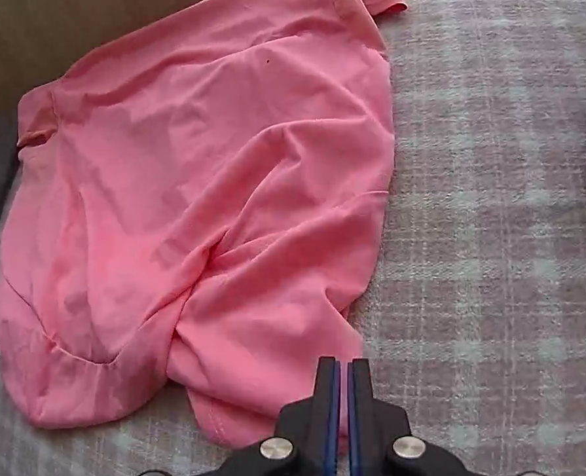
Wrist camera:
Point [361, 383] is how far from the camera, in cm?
The camera is separated from point [361, 383] by 9.9 cm.
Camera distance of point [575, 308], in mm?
The camera is separated from point [575, 308] by 144 mm.
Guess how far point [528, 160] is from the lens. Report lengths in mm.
Along the camera's viewing axis, point [528, 160] is 187 mm out.
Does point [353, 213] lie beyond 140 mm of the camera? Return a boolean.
true
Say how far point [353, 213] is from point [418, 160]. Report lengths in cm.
The distance from point [353, 213] to point [418, 160] is 5.3 cm.
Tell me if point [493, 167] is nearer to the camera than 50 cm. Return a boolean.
true
